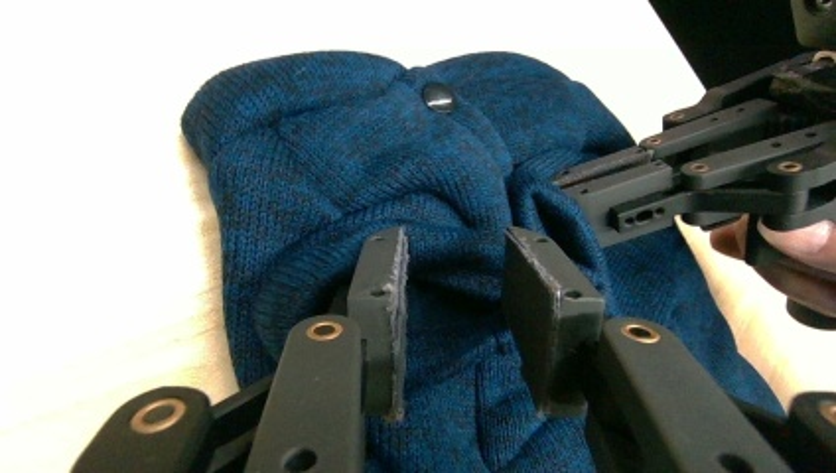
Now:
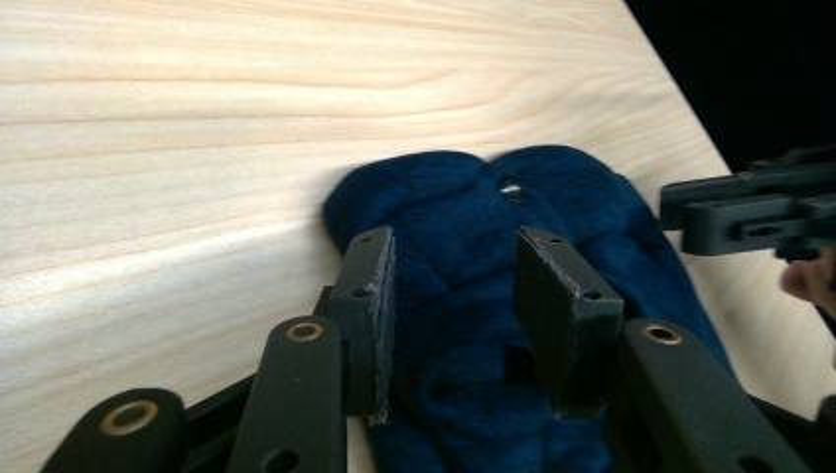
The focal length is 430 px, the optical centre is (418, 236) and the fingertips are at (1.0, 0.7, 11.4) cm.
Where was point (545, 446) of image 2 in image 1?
[477, 392]
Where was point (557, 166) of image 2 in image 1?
[498, 73]
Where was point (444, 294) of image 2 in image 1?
[331, 222]
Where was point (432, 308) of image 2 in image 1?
[310, 238]
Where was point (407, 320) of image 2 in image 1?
[278, 253]
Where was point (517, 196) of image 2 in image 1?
[445, 107]
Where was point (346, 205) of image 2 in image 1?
[203, 114]
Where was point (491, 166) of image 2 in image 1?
[413, 71]
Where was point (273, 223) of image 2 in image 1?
[111, 137]
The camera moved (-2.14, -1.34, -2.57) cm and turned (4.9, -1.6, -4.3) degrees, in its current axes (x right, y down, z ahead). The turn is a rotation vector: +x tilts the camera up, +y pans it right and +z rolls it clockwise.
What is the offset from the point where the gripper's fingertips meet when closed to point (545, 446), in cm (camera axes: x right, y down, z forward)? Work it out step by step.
In image 1: (477, 392)
Lens distortion: small
With the camera's turn undone = (477, 392) rotated by (-4.9, 1.6, 4.3) degrees = (478, 440)
Parallax in x = 478 - 545 = -67 px
Pixels from centre = 478 - 418 = 60 px
Depth = (focal length * move right - pixels from centre * move ahead) / parallax = (430 * (-2.14) - 60 * (-2.57)) / (-67) = (-920.2 - (-154.2)) / (-67) = -766 / (-67) = 11.4 cm
Right of the camera = (x - centre x) * depth / focal length = (545 - 418) * 11.4 / 430 = 3.4 cm
Down from the camera = (y - centre y) * depth / focal length = (446 - 236) * 11.4 / 430 = 5.6 cm
Offset = (right, down, depth) - fingertips = (3.4, 5.6, 11.4) - (1.0, 0.7, 11.4) = (2.4, 4.9, 0.0) cm
Between the fingers? no
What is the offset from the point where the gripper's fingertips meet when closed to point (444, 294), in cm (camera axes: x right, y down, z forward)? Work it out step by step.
In image 1: (331, 222)
Lens distortion: small
With the camera's turn undone = (331, 222) rotated by (-4.9, 1.6, 4.3) degrees = (343, 253)
Parallax in x = 343 - 444 = -101 px
Pixels from centre = 343 - 418 = -75 px
Depth = (focal length * move right - pixels from centre * move ahead) / parallax = (430 * (-2.14) - (-75) * (-2.57)) / (-101) = (-920.2 - 192.75) / (-101) = -1112.95 / (-101) = 11.0 cm
Right of the camera = (x - centre x) * depth / focal length = (444 - 418) * 11.0 / 430 = 0.7 cm
Down from the camera = (y - centre y) * depth / focal length = (294 - 236) * 11.0 / 430 = 1.5 cm
Offset = (right, down, depth) - fingertips = (0.7, 1.5, 11.0) - (1.0, 0.7, 11.4) = (-0.3, 0.8, -0.4) cm
Between the fingers? yes
